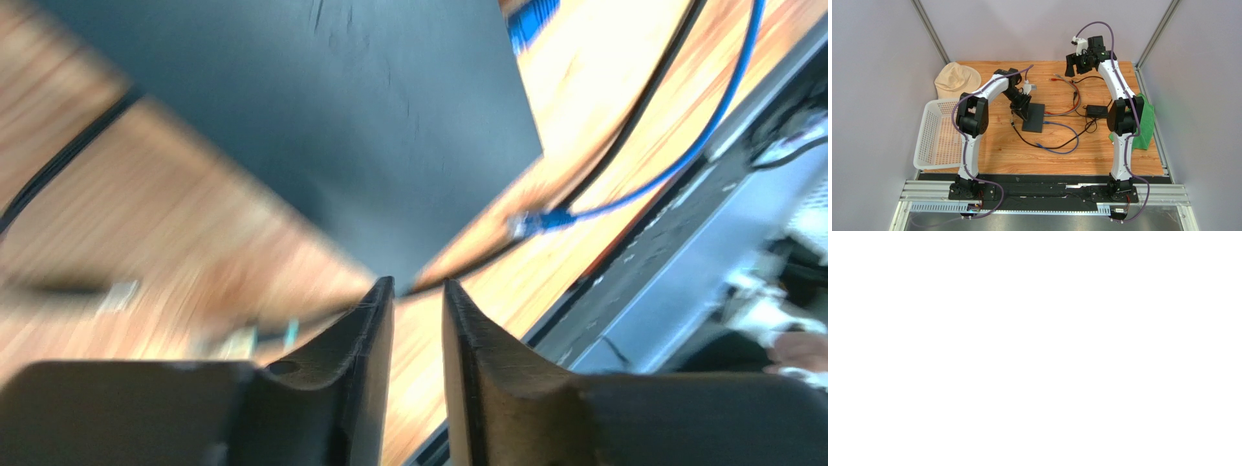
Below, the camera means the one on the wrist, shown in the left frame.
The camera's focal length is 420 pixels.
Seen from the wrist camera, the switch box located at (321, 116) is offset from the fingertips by 29 millimeters left.
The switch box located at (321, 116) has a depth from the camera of 126 millimeters.
